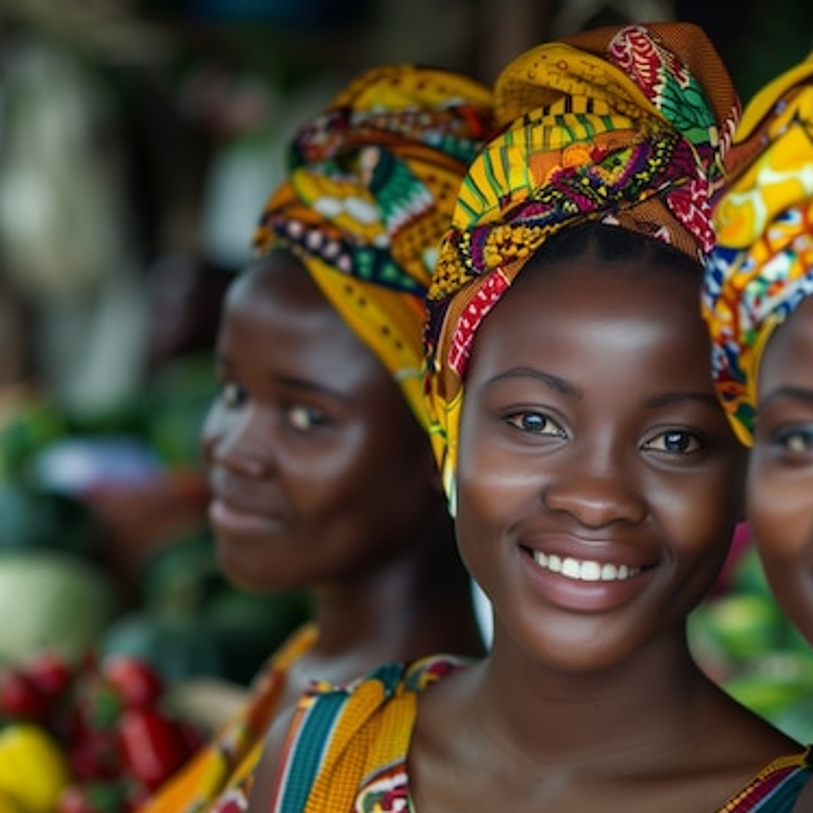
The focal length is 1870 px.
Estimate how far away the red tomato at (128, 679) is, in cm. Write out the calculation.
Endpoints: (104, 678), (160, 678)
Actual span ≈ 12.0 cm
Span in pixels = 160 − 104 = 56 px
Depth = focal length × actual span / span in pixels = 1870 × 12.0 / 56 = 400.7 cm
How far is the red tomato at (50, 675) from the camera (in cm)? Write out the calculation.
Endpoints: (29, 661), (62, 693)
Actual span ≈ 10.4 cm
Span in pixels = √((62 − 29)² + (693 − 661)²) = 46 px
Depth = focal length × actual span / span in pixels = 1870 × 10.4 / 46 = 422.8 cm
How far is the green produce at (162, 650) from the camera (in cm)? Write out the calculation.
Endpoints: (101, 643), (221, 652)
Actual span ≈ 34.1 cm
Span in pixels = √((221 − 101)² + (652 − 643)²) = 120 px
Depth = focal length × actual span / span in pixels = 1870 × 34.1 / 120 = 531.4 cm
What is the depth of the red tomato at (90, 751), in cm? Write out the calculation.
Endpoints: (68, 754), (118, 754)
Actual span ≈ 10.8 cm
Span in pixels = 118 − 68 = 50 px
Depth = focal length × actual span / span in pixels = 1870 × 10.8 / 50 = 403.9 cm
